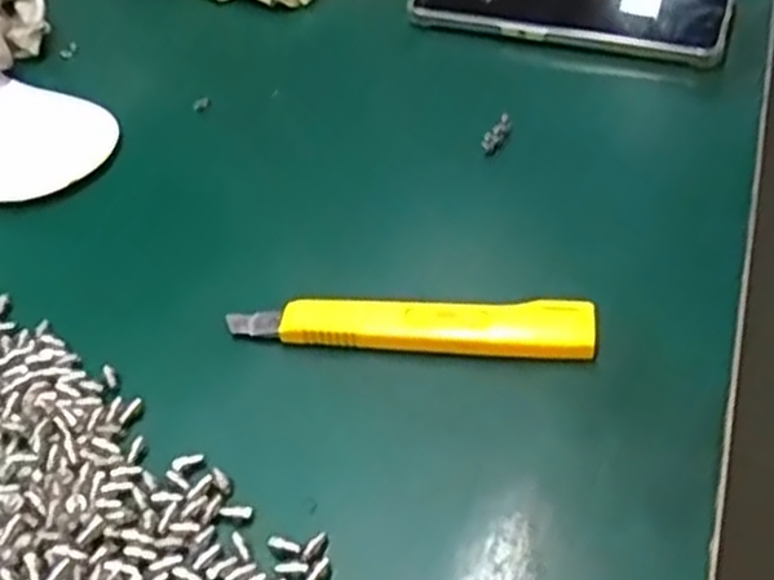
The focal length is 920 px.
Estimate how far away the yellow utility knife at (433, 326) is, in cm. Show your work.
Opposite edges: (228, 330), (597, 330)
True size across the view ≈ 13.5 cm
Size in pixels = 597 − 228 = 369 px
Depth = focal length × true size / size in pixels = 920 × 13.5 / 369 = 33.7 cm
